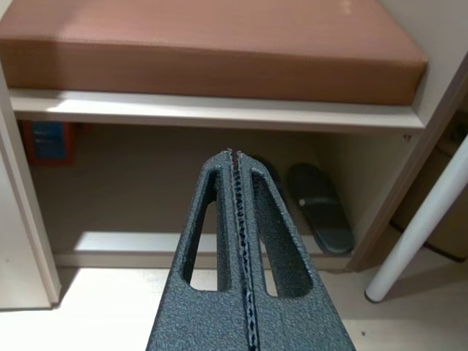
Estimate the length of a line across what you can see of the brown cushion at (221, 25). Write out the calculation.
True span: about 68.0 cm
Opposite edges: (4, 16), (405, 34)
Span in pixels = sqrt((405 - 4)^2 + (34 - 16)^2) = 401 px
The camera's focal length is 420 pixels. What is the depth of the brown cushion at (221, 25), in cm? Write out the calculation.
Depth = focal length * true span / span in pixels = 420 * 68.0 / 401 = 71.2 cm
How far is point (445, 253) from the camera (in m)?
1.049
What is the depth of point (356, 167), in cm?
93.0
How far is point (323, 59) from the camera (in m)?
0.667
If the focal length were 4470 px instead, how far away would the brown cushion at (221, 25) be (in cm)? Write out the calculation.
Depth = focal length * true span / span in pixels = 4470 * 68.0 / 401 = 758.0 cm
